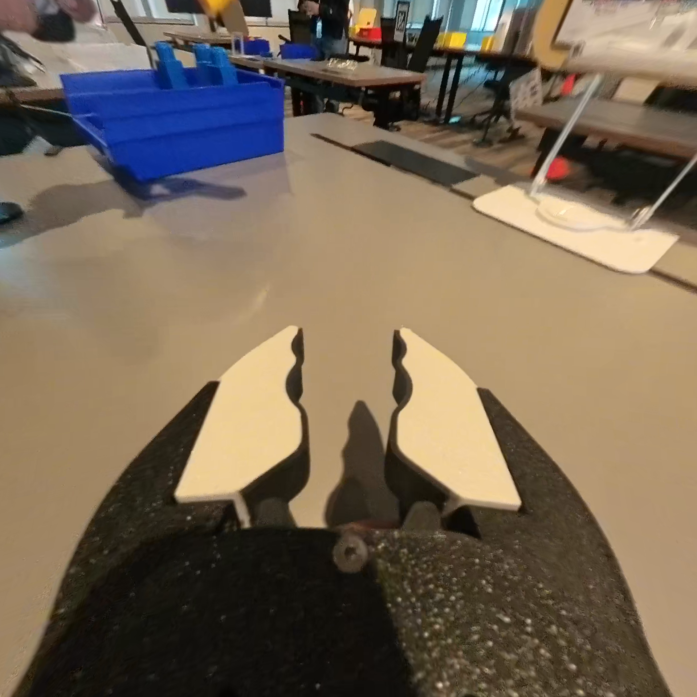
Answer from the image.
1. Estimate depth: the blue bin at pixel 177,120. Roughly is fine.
around 423mm
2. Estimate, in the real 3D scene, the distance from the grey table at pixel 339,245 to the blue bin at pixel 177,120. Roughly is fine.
around 325mm
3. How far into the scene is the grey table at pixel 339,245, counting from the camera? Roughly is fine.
around 344mm
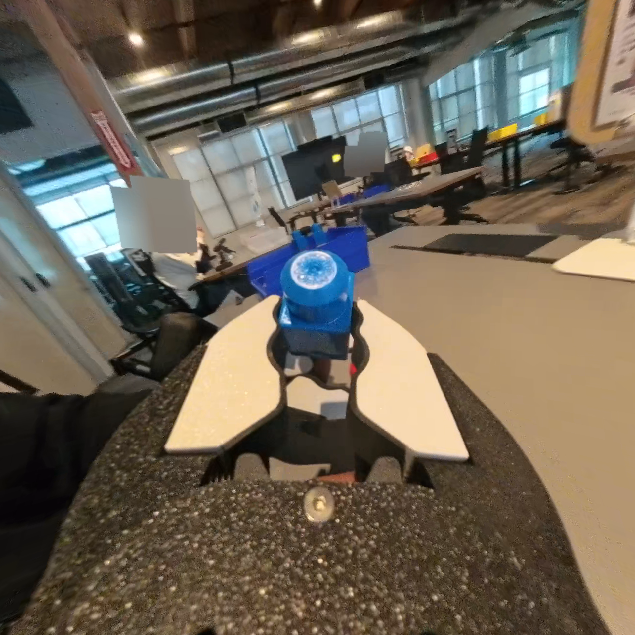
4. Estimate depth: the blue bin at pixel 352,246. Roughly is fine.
around 654mm
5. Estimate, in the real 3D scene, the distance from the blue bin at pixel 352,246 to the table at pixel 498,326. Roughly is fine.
around 398mm
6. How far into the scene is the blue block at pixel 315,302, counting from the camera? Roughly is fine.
around 105mm
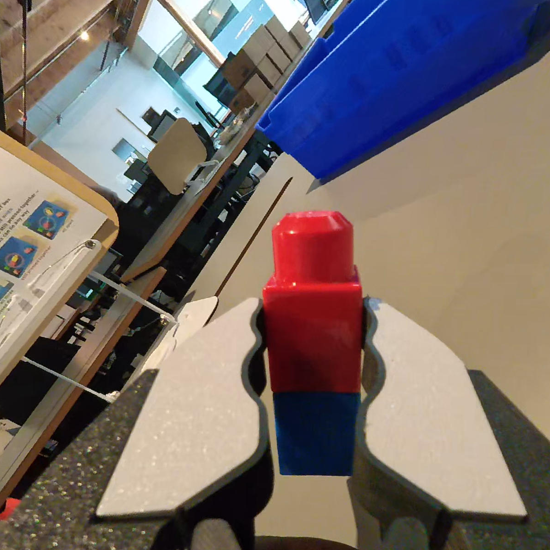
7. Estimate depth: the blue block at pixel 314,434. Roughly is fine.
around 123mm
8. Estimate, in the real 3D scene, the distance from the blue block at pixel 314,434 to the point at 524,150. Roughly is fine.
around 231mm
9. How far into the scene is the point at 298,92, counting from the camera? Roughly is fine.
around 433mm
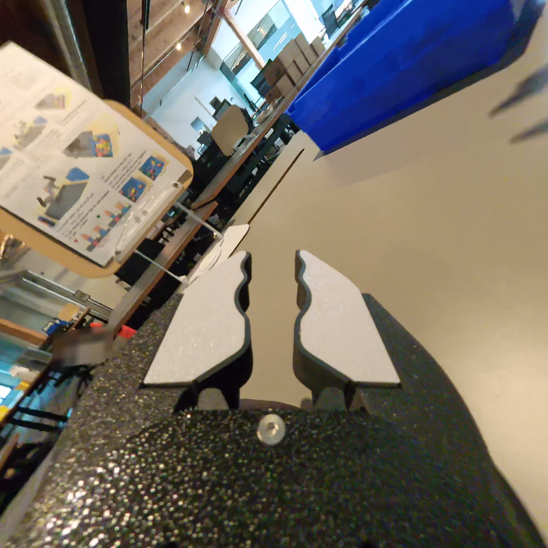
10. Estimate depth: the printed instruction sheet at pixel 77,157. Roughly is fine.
around 461mm
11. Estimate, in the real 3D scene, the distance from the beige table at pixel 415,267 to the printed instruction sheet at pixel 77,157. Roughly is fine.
around 621mm
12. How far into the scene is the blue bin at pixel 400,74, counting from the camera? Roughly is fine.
around 291mm
